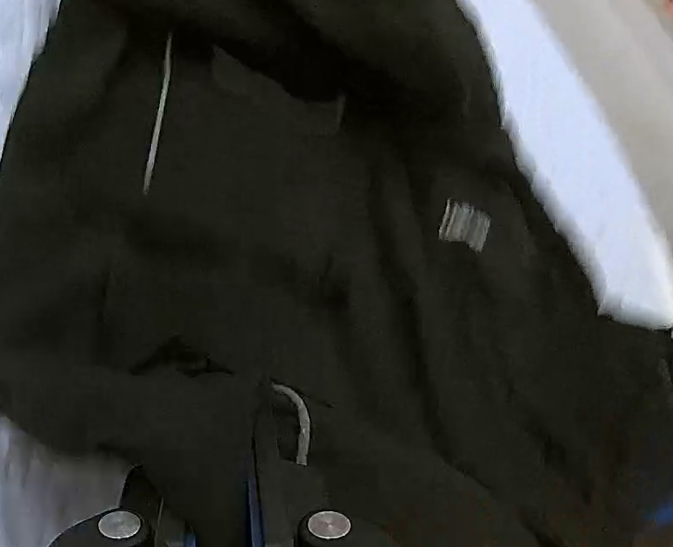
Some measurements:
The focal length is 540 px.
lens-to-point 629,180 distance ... 43.6 inches.
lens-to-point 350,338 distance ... 10.4 inches.
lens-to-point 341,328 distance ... 10.4 inches.
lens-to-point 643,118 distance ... 65.8 inches.
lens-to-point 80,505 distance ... 6.9 inches.
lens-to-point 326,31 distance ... 11.8 inches.
